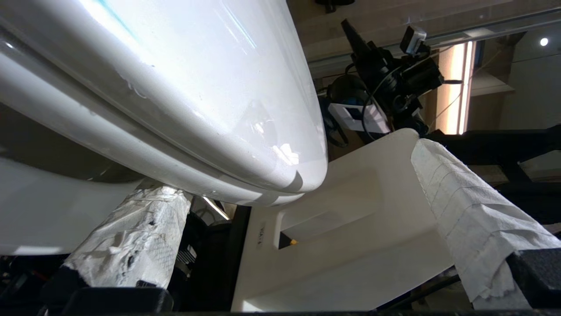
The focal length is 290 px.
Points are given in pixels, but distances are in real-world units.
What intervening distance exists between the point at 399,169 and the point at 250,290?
0.696 ft

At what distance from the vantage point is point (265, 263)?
0.339 metres

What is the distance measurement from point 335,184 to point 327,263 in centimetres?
10.9

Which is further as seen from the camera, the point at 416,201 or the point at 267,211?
the point at 267,211

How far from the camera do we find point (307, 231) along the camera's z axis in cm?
39.6

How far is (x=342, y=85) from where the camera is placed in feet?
1.925

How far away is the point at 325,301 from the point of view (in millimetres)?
326

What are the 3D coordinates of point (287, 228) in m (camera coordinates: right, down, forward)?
(0.009, 0.088, 0.383)

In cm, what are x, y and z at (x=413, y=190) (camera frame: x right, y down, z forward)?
(12.8, 2.7, 27.2)

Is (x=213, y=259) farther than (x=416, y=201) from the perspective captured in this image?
Yes

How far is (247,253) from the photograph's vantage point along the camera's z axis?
370 mm

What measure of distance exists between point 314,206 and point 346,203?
4.5 cm

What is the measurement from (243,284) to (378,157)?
0.718 ft

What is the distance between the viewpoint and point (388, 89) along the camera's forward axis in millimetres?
555

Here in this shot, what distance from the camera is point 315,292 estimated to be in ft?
1.011

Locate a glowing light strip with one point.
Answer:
(458, 88)

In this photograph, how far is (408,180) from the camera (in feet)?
0.930
